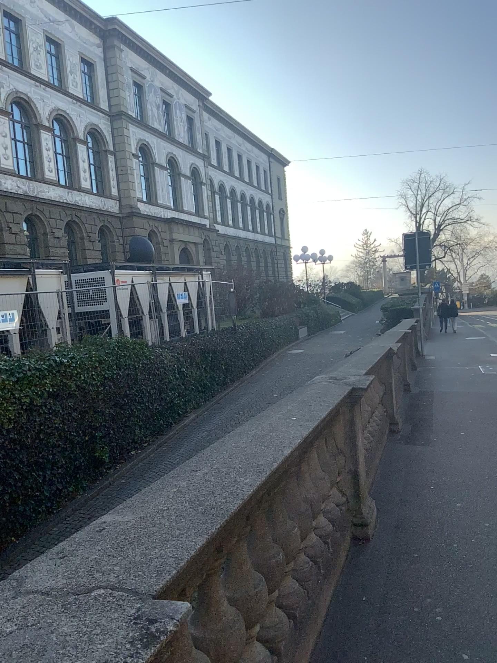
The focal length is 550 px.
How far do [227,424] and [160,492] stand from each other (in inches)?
40.1

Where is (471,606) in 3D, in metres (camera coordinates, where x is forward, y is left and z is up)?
(2.85, -1.16, -1.46)

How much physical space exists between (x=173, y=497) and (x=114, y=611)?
54 cm

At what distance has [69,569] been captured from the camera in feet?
3.58

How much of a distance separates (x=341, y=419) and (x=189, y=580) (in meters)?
2.66

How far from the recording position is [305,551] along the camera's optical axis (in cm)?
274

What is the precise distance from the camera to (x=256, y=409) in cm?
295

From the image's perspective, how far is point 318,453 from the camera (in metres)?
3.06

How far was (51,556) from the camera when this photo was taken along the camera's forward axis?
1167 mm

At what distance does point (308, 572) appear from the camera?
2688 millimetres

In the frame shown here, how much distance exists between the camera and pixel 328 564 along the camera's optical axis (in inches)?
120

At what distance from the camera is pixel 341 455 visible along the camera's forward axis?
150 inches

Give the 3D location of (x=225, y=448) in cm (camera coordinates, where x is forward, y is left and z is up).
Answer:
(204, 8, -46)

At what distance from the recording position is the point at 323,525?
121 inches

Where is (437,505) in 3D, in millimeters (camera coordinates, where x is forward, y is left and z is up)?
(4215, -1456, -1384)
